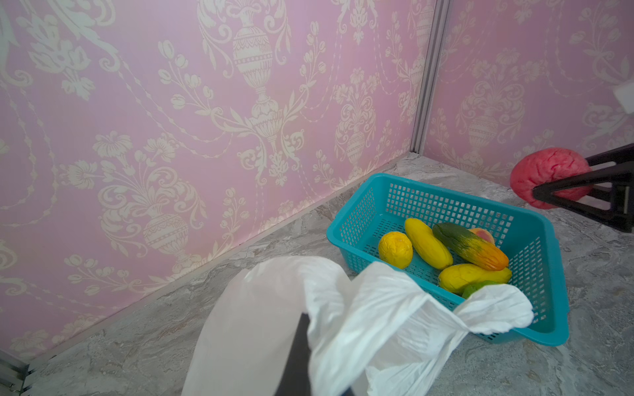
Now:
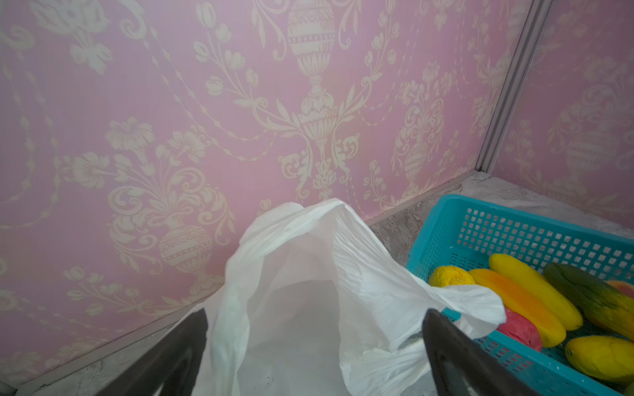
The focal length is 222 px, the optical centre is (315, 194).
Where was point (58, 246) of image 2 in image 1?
[59, 238]
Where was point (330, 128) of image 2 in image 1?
[278, 127]
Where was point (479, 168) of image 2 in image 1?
[413, 150]
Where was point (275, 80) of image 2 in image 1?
[227, 93]
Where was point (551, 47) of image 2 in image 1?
[450, 51]
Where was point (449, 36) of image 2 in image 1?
[368, 47]
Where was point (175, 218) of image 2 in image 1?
[154, 208]
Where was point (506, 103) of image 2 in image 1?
[425, 96]
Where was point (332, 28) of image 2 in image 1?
[269, 49]
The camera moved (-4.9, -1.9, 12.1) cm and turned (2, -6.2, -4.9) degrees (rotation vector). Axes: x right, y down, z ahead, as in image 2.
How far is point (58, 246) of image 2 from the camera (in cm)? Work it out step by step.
Same point in image 1: (59, 238)
Lens distortion: small
Without the rotation = (59, 238) rotated by (-2, 6.2, 4.9) degrees = (105, 222)
Disparity in x = 105 - 58 = 47 px
Pixels from centre = 105 - 315 = -210 px
Depth = (focal length * move right - pixels from centre * move ahead) / disparity = (222 * (-4.9) - (-210) * 12.1) / 47 = (-1087.8 - (-2541)) / 47 = 1453.2 / 47 = 30.9 cm
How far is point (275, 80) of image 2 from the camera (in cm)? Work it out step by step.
Same point in image 1: (227, 93)
Lens distortion: small, but non-square pixels can throw off triangulation
Depth ~ 35.7 cm
